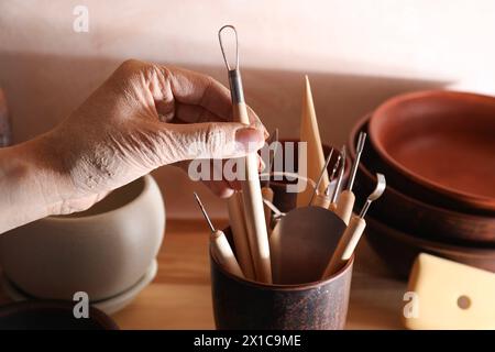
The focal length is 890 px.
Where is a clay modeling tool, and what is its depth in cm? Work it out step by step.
Location: (251, 175)
Opposite edges: (227, 25), (264, 281)
Apparent size = sqrt((264 - 227)^2 + (281 - 25)^2) = 259 px
True size ≈ 17.0 cm
Depth = focal length * true size / apparent size = 890 * 17.0 / 259 = 58.4 cm
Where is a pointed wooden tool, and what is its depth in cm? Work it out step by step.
Location: (311, 147)
Opposite edges: (307, 76), (308, 202)
Apparent size = sqrt((308 - 307)^2 + (202 - 76)^2) = 126 px
True size ≈ 9.8 cm
Depth = focal length * true size / apparent size = 890 * 9.8 / 126 = 69.2 cm
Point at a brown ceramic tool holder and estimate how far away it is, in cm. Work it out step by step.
Location: (279, 301)
Opposite edges: (212, 298), (348, 304)
Apparent size = sqrt((348 - 212)^2 + (304 - 298)^2) = 136 px
True size ≈ 8.9 cm
Depth = focal length * true size / apparent size = 890 * 8.9 / 136 = 58.2 cm
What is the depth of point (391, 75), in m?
0.800
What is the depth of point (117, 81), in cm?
59.4
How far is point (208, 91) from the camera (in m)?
0.636
